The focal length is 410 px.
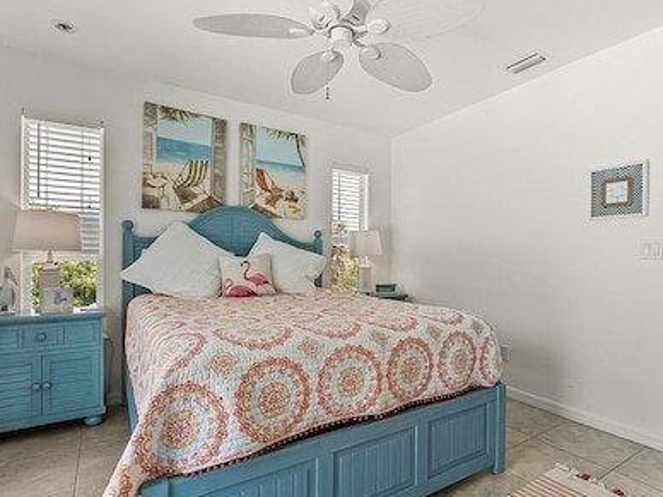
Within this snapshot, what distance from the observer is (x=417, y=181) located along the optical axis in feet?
14.5

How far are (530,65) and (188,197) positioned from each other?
293cm

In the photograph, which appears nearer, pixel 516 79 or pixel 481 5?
pixel 481 5

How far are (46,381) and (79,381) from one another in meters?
0.17

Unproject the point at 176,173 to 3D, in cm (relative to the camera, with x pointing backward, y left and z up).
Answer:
(-364, 127, 63)

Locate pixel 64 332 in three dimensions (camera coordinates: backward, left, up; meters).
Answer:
(-2.83, 1.70, -0.55)

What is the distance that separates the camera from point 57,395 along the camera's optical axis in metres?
2.80

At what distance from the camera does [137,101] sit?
139 inches

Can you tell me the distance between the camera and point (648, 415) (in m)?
2.31

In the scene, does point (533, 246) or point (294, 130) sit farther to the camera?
point (294, 130)

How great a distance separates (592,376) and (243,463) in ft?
8.06

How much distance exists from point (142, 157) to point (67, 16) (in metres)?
1.09

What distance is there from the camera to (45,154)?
3.23 m

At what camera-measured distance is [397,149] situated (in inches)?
187

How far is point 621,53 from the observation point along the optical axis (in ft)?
8.22

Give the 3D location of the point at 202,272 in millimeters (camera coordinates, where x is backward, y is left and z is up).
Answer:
(-3273, 968, -193)

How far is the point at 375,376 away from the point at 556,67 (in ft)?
8.77

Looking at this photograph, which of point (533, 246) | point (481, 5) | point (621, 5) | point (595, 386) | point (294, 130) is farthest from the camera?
point (294, 130)

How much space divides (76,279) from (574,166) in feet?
12.6

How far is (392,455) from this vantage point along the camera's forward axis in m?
1.74

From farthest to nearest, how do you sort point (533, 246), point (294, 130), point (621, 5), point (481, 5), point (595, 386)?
point (294, 130) > point (533, 246) > point (595, 386) > point (621, 5) > point (481, 5)

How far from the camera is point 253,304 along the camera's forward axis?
110 inches

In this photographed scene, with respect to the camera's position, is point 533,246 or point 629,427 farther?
point 533,246
